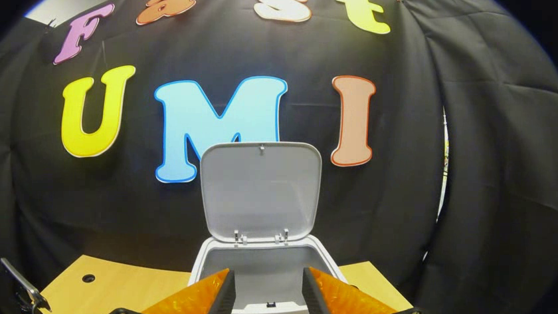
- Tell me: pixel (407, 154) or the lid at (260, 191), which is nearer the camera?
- the lid at (260, 191)
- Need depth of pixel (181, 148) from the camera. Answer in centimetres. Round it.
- 48 centimetres
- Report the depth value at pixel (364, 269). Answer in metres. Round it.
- 0.61 metres
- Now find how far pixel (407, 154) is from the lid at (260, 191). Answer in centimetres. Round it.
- 55 centimetres
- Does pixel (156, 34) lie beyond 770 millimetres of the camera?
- nope
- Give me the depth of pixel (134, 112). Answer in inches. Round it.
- 18 inches
